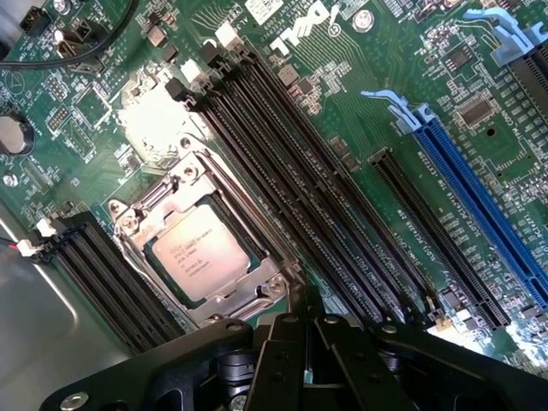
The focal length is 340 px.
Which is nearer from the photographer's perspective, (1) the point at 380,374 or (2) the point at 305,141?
(1) the point at 380,374

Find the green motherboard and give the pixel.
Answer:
(360,102)

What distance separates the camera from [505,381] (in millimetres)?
76

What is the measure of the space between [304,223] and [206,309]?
0.231 ft

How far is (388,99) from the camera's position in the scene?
0.137 m

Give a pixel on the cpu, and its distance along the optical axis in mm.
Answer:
(198, 252), 167 mm

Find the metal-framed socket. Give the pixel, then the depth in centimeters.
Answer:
[128, 224], 17.6 centimeters

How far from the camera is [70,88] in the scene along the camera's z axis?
171 millimetres

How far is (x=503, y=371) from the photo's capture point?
0.262ft

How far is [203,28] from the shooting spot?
0.148 meters

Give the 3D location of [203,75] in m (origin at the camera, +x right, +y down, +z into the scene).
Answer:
(-0.028, -0.054, 0.136)

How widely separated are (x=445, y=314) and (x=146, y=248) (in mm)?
149

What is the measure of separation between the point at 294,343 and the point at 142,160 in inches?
4.83

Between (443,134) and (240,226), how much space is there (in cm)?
9.5

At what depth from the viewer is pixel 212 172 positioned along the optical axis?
6.28 inches

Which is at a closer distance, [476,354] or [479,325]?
[476,354]

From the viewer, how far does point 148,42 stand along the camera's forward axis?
0.155m

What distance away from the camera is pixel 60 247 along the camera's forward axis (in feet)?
0.629

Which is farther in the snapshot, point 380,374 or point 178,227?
point 178,227

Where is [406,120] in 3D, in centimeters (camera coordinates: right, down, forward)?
(4.9, -3.3, 12.3)
